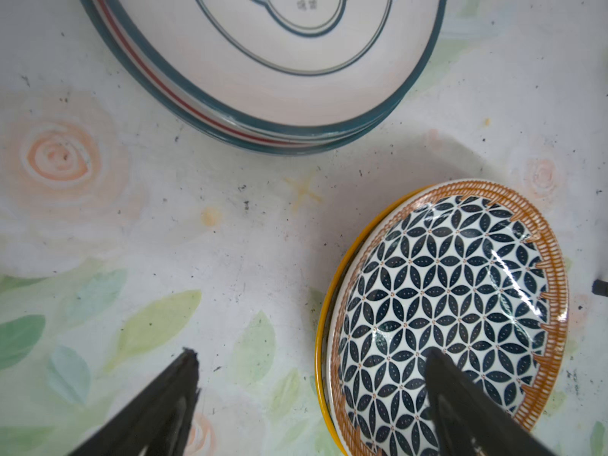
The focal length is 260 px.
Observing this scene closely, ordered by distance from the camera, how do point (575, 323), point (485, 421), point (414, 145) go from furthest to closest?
point (575, 323) → point (414, 145) → point (485, 421)

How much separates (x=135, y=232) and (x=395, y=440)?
21.8cm

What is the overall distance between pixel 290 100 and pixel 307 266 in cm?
10.5

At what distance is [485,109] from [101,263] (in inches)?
12.07

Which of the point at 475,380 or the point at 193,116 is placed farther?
the point at 475,380

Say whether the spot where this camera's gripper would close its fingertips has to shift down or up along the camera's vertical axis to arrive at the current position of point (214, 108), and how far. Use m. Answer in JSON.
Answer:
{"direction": "up", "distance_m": 0.099}

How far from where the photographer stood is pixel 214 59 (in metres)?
0.123

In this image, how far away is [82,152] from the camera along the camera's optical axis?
14.6 cm

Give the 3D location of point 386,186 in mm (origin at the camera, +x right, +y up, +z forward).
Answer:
(65, 31, 198)

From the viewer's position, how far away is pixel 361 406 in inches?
6.97

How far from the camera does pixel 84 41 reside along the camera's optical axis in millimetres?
141

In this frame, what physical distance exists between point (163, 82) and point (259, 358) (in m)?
0.164

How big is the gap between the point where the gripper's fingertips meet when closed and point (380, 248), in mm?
98

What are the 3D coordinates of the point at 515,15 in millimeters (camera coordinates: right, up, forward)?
(190, 178, 216)

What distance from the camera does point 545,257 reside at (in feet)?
0.634

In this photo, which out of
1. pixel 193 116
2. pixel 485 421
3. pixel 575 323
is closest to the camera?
pixel 485 421

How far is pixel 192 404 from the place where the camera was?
3.59 inches

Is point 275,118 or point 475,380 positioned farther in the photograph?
point 475,380

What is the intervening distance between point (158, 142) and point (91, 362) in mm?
127

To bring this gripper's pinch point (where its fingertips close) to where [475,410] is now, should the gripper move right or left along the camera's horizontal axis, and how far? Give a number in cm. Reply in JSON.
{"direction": "right", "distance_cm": 4.4}

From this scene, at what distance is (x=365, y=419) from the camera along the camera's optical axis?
17.7 cm

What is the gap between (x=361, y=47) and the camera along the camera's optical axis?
14.3 cm

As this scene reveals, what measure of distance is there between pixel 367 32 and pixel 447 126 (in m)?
0.108

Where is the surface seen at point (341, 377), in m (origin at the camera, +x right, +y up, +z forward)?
(0.024, -0.087, 0.162)

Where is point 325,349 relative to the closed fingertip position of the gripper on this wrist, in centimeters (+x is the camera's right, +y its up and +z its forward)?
(1.1, -2.1, 6.1)

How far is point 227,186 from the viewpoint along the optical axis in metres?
0.168

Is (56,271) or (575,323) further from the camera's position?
(575,323)
